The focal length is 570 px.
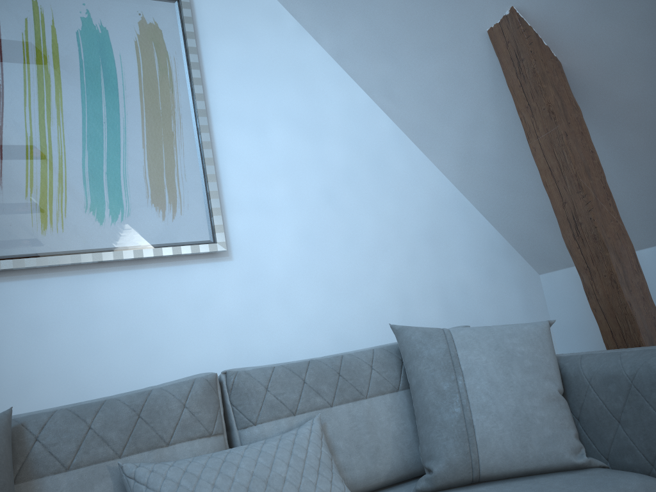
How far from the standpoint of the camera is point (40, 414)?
1.40 m

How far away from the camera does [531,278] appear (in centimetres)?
305

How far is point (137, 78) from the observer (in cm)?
231

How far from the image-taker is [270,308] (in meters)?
2.36

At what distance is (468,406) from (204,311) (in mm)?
1115

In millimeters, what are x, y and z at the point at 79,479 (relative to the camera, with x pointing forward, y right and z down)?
(1331, -583, 547)

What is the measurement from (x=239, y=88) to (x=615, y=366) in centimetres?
185

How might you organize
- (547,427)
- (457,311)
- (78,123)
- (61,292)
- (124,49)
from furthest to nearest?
(457,311) > (124,49) > (78,123) > (61,292) > (547,427)

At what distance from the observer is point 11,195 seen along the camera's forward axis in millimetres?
2002

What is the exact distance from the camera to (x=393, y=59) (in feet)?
8.53

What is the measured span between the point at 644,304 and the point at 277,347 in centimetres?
139

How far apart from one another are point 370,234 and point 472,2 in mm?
1065

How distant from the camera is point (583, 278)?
2110 mm

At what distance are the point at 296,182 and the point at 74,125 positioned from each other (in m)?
0.93

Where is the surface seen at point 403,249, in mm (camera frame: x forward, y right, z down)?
(2732, 365, 17)

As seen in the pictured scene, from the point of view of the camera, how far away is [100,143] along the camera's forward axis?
7.16ft

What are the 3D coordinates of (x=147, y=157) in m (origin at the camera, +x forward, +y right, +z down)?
(2.25, -0.72, -0.35)

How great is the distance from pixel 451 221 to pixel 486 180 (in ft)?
0.87

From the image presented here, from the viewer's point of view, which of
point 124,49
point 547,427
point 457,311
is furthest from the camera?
point 457,311

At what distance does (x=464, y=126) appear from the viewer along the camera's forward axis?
8.66 ft

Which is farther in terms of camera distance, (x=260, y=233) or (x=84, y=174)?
(x=260, y=233)

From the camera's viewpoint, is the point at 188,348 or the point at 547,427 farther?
the point at 188,348

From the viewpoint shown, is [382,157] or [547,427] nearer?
[547,427]
